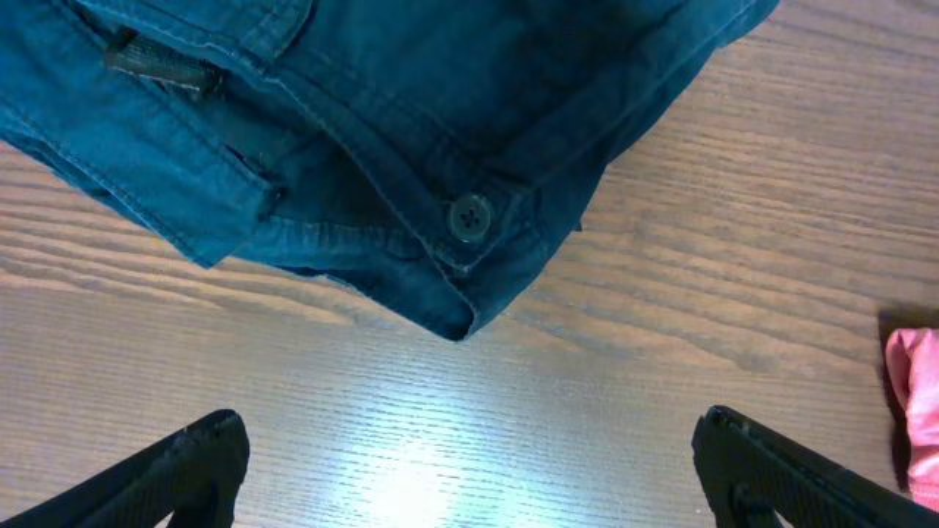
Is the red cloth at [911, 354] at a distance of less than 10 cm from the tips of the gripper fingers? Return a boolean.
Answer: false
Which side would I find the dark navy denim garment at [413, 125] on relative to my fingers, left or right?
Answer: left
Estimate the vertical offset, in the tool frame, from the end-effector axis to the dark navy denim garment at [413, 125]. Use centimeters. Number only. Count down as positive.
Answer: -4.4
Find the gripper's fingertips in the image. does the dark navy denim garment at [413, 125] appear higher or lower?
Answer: higher
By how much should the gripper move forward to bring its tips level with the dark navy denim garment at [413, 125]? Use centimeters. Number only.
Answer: 9.2
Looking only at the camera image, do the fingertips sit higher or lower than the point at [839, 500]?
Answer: higher
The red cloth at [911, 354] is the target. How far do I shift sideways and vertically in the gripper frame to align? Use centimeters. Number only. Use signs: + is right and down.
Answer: [24.7, 9.0]
